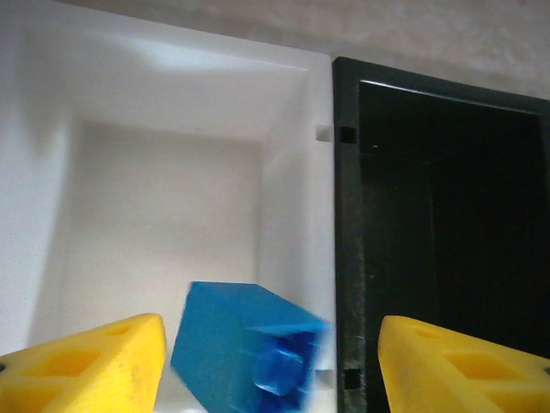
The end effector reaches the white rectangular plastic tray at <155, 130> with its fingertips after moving 0.06 m left, 0.03 m up and 0.11 m forward.
